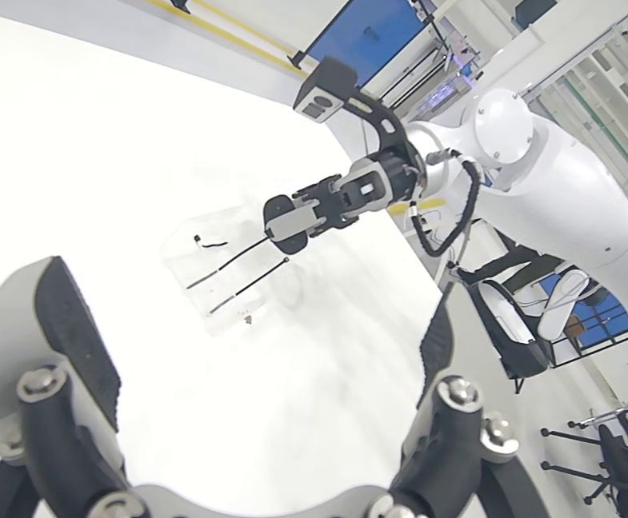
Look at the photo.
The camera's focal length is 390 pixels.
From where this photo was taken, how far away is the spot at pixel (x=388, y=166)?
approximately 14.5 inches

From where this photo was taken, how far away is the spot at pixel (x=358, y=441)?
approximately 14.7 inches

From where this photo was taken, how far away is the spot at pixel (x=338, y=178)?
approximately 14.1 inches

